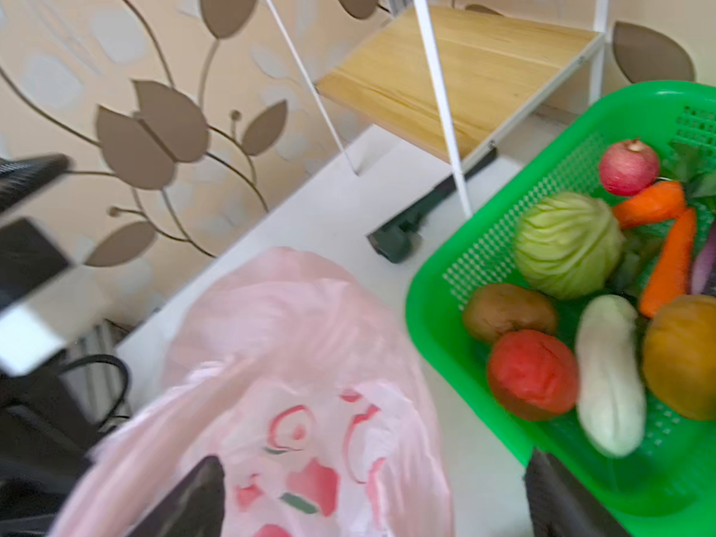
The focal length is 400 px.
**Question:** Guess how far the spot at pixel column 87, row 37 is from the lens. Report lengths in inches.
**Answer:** approximately 20.2 inches

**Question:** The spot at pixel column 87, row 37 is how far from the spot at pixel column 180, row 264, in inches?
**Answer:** approximately 13.7 inches

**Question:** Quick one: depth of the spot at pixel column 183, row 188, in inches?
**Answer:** approximately 26.5 inches

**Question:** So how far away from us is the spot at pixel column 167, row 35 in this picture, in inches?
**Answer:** approximately 22.0 inches

